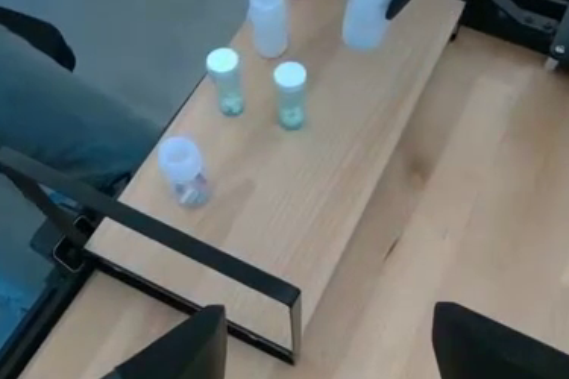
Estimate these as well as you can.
<question>Jaw opening for the small whitish bottle located at 178,153 (meters)? Return JSON.</question>
<answer>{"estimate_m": 0.03}</answer>
<question>closest to cam between the small whitish bottle located at 178,153 and the white bottle located at 266,2? Return JSON.</question>
<answer>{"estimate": "small whitish bottle"}</answer>
